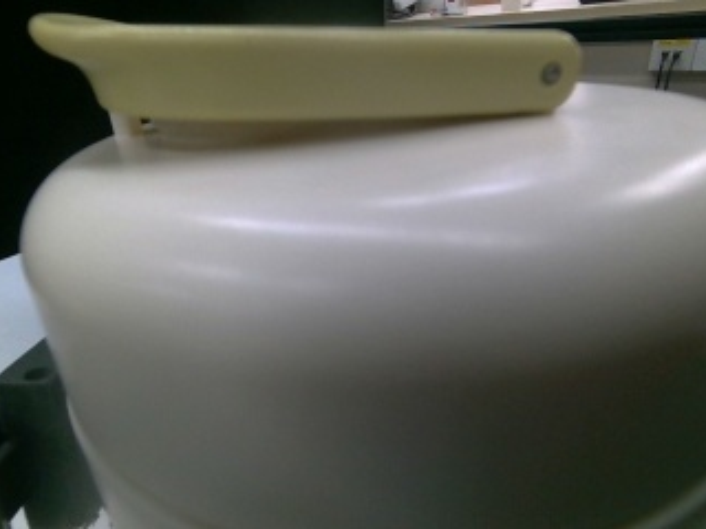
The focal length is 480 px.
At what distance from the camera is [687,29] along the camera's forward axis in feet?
2.847

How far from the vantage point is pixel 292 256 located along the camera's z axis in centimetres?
4.8

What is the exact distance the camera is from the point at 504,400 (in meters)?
0.046

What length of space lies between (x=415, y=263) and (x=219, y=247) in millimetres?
20

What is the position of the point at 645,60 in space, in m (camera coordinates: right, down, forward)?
(0.690, -0.482, 1.144)

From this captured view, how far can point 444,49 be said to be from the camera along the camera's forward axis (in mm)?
61

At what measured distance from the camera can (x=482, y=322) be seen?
0.149ft

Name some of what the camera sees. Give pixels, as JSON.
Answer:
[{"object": "pale yellow flip lever", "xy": [314, 73]}]

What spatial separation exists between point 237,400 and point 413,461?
18 millimetres

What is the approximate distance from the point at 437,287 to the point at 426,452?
0.053 ft

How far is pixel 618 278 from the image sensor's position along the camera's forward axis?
0.047 m

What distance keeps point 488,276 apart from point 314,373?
1.9 centimetres

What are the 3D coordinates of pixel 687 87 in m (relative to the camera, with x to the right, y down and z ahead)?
(0.783, -0.417, 1.138)

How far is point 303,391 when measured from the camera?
46mm

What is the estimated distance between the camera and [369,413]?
4.6 cm
